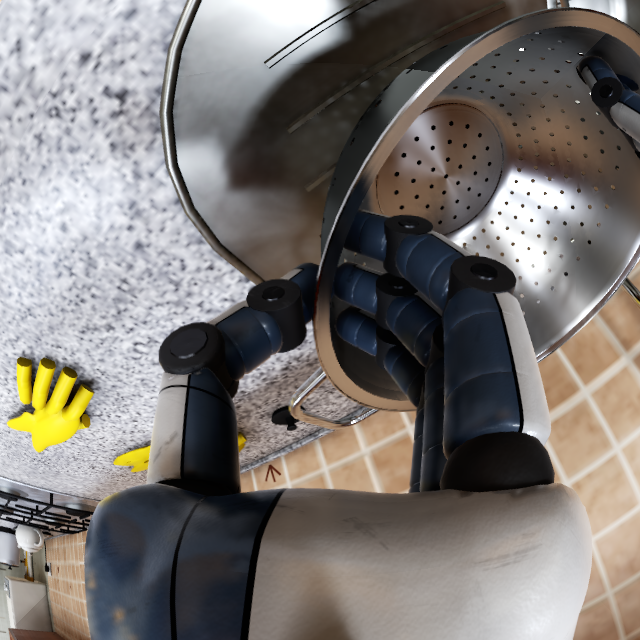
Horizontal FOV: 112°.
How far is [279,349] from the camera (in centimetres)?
11.2

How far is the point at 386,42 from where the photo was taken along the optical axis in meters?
0.138

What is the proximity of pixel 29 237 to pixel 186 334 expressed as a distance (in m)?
0.183

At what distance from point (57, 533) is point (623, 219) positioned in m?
2.089

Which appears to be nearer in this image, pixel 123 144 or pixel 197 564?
pixel 197 564

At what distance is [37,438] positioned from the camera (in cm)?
29.8

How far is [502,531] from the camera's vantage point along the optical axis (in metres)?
0.027

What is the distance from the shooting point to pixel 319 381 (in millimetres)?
147

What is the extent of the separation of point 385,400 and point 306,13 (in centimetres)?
22.1

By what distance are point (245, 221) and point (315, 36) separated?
5.01 inches

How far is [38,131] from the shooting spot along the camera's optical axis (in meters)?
0.116

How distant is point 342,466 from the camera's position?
47.8 centimetres

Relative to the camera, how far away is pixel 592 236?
181 millimetres

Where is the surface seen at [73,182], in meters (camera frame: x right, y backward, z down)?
(-0.152, -0.148, -0.085)

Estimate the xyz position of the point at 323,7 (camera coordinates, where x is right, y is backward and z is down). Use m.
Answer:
(0.002, -0.117, -0.165)

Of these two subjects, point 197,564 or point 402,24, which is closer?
point 197,564

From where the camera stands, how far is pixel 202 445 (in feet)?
0.221

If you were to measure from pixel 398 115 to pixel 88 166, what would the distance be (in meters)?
0.182

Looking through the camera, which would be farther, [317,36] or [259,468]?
[259,468]

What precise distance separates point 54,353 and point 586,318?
46.6 centimetres

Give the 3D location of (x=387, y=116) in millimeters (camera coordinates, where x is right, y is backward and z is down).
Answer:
(20, -81, -59)

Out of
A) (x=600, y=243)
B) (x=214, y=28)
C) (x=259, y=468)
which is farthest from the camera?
(x=259, y=468)

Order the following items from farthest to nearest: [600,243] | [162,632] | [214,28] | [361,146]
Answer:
[600,243] → [214,28] → [361,146] → [162,632]
